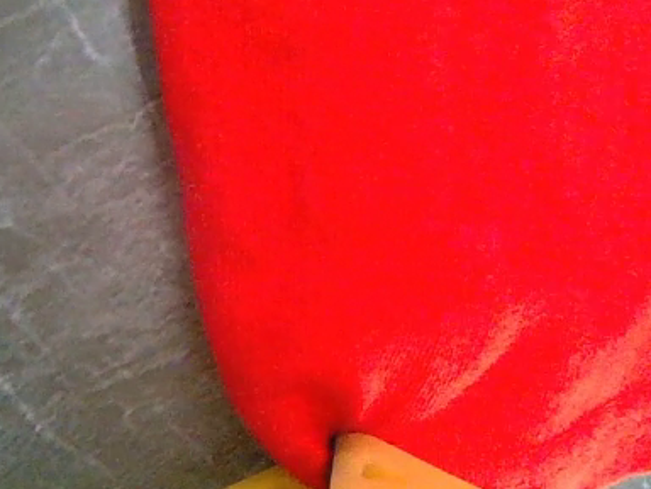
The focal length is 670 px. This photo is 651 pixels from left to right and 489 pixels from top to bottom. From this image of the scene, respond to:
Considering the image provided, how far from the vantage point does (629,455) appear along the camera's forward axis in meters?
0.13

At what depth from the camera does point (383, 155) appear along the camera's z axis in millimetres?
82

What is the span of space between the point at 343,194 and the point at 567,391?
55mm

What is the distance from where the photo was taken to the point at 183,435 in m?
0.09

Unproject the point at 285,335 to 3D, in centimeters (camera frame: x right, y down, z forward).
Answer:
(-0.5, 1.1, 8.3)

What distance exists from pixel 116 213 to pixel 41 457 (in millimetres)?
30

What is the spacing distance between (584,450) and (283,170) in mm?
80

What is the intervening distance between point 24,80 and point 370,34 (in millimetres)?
38

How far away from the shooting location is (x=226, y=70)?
0.234ft

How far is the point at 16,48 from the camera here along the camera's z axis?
6.2cm

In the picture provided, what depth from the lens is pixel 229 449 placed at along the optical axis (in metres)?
0.09

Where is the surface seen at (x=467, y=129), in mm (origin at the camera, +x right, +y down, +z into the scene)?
(18, -15, 87)

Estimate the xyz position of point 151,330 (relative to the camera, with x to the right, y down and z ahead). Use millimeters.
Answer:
(-20, 10, 78)

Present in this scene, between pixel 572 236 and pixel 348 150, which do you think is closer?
pixel 348 150

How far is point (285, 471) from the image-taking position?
8.5 centimetres

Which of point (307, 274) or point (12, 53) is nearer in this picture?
point (12, 53)

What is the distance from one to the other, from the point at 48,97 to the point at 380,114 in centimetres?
3.7

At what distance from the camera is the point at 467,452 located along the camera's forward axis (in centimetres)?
10.4

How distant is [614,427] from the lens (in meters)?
0.12
